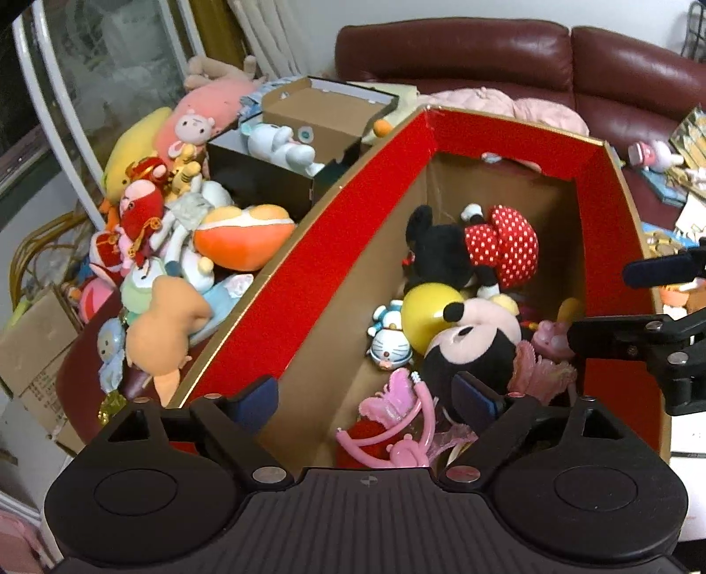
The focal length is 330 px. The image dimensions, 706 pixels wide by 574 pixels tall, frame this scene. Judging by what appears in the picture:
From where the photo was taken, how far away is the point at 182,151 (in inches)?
24.95

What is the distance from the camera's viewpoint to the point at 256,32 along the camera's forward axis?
1.026 m

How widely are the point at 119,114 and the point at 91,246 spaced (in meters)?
0.810

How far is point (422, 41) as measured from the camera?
36.57 inches

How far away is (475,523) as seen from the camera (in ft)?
0.147

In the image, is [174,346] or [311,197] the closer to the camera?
[174,346]

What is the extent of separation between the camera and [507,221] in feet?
1.351

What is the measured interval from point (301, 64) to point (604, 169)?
148.1 cm

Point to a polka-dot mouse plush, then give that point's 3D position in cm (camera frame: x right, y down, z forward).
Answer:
[477,247], at (14.9, -7.1, 42.5)

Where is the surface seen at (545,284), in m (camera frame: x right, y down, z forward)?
(0.276, -0.025, 0.457)

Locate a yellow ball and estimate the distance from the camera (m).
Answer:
[424, 314], 0.387 m

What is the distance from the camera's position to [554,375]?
0.241 meters

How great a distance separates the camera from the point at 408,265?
1.602 feet

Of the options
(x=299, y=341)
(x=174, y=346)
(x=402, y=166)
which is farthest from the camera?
(x=174, y=346)

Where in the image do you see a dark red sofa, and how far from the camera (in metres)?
(486, 53), 0.853 metres

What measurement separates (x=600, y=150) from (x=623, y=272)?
0.831 feet

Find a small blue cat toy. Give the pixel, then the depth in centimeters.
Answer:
(388, 340), 39.7 centimeters

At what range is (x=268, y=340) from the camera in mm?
233

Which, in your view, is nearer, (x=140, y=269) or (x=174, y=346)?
(x=174, y=346)

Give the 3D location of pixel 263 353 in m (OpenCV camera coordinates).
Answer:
(-0.075, 0.039, 0.230)

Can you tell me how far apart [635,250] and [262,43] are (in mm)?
1557
